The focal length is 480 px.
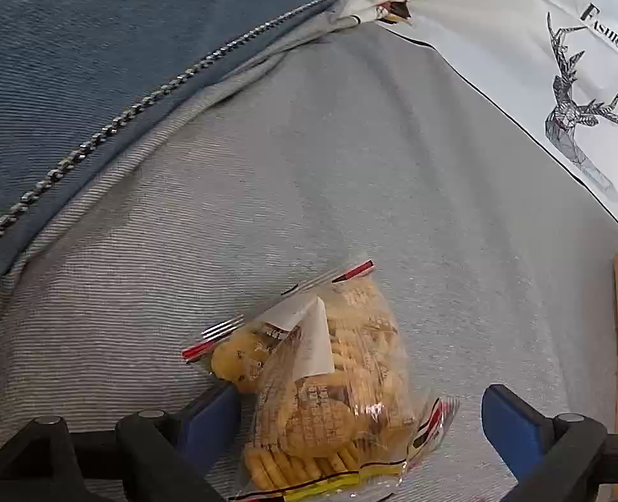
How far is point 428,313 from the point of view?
22.7 centimetres

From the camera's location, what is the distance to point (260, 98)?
258 mm

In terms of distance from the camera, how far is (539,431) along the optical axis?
9.3 cm

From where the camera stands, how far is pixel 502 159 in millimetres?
353

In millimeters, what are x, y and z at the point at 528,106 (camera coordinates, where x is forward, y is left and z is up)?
(462, -234, 161)

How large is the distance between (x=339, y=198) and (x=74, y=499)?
20.1 centimetres

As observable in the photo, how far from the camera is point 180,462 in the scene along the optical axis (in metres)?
0.079

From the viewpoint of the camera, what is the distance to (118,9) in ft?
0.379

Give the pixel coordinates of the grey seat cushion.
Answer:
(315,157)

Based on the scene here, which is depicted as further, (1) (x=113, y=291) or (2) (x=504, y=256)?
(2) (x=504, y=256)

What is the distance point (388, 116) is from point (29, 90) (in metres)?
0.250

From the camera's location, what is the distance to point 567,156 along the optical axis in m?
0.440

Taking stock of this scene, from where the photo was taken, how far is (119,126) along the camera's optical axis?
167mm

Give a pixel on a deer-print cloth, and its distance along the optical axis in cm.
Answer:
(590, 87), 47.0 cm

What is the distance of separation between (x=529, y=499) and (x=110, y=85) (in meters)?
0.158

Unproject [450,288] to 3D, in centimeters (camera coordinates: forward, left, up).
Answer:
(24.2, -7.4, -2.0)

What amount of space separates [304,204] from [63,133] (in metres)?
0.125

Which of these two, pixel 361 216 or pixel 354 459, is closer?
pixel 354 459

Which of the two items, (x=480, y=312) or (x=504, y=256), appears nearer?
(x=480, y=312)
